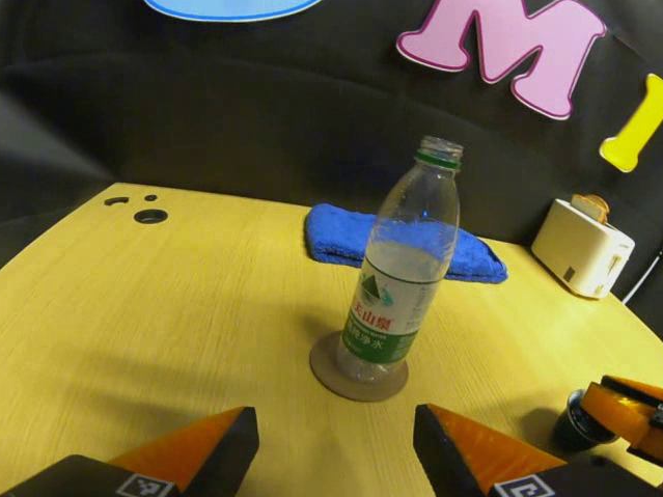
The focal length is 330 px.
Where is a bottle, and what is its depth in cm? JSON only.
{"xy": [410, 242], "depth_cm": 19.3}
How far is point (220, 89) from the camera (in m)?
0.413
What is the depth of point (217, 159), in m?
0.496
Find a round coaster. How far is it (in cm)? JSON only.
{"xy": [355, 389], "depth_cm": 25.1}
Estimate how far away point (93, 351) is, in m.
0.212
